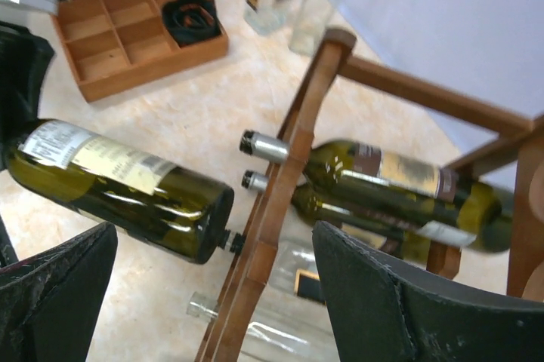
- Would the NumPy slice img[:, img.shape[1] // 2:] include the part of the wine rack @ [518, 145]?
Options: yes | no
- yes
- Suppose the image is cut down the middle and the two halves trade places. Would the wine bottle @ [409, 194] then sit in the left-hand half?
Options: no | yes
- yes
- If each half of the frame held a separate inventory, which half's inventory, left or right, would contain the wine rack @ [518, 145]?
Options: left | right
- right
